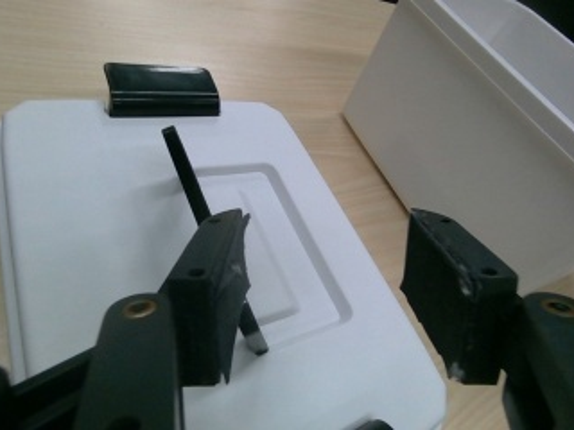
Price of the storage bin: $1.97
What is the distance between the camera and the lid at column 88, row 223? It's 18.0 cm away.
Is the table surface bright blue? No, it's light wood.
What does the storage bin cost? The storage bin costs $1.97.
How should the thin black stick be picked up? Close the fingers gently across its narrow width, then lift it straight up.
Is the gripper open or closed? The gripper is open, with a wide gap between its fingers.
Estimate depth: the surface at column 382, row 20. Looks like 57.5 cm.
